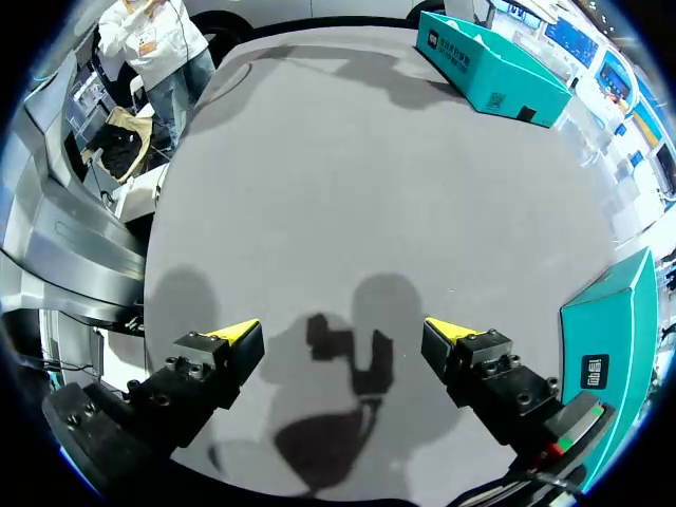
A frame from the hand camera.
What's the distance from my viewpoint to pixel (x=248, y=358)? The camera is 87 mm from pixel (x=248, y=358).
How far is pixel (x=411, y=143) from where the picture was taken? About 305 mm.
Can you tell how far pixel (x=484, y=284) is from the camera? Approximately 229 mm.
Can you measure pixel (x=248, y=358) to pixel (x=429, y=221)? approx 241 mm
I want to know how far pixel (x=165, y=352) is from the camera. It's about 203 mm away.
